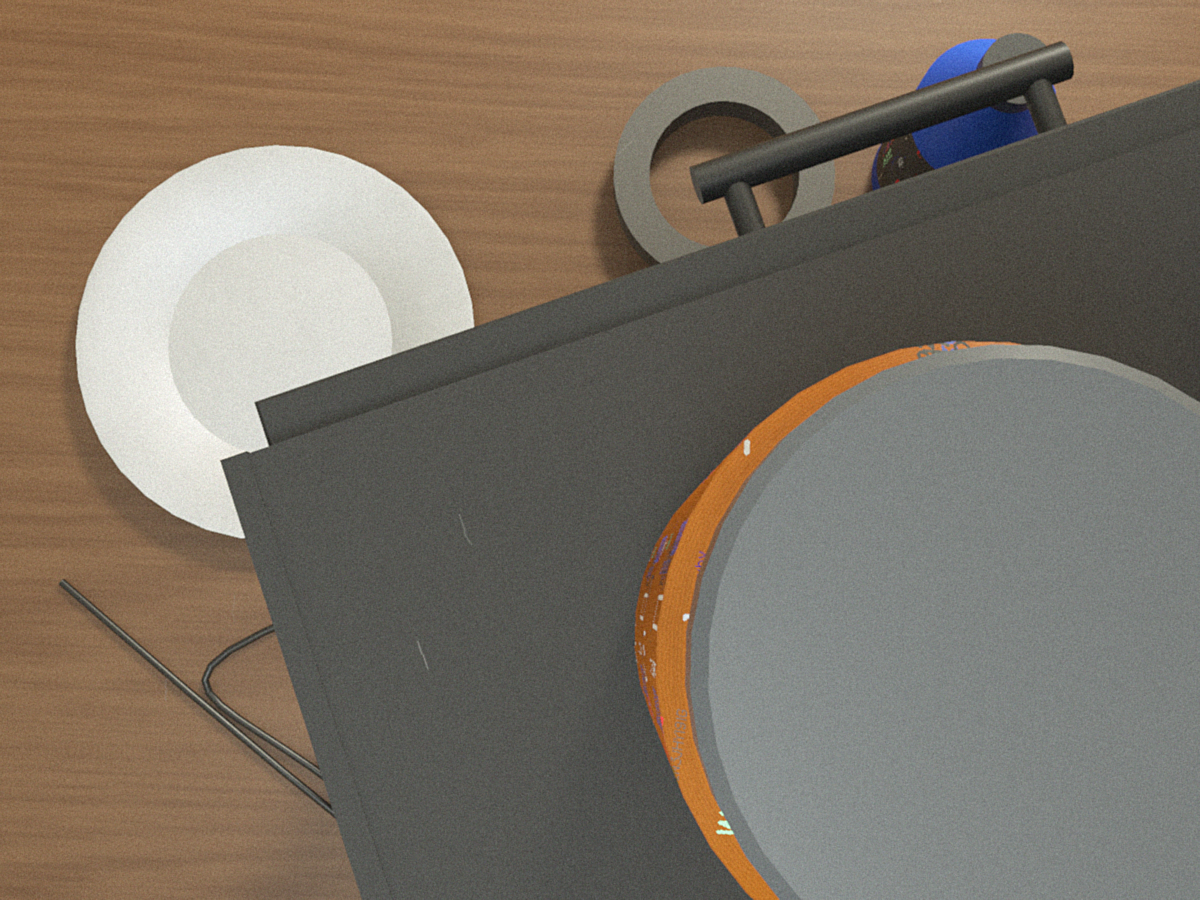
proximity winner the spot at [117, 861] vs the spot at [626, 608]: the spot at [626, 608]
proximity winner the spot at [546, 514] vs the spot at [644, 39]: the spot at [546, 514]
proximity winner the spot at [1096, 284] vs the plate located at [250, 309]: the spot at [1096, 284]
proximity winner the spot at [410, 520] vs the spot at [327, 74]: the spot at [410, 520]
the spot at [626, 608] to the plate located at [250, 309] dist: 49.6 cm
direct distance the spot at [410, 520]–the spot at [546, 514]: 2.9 cm
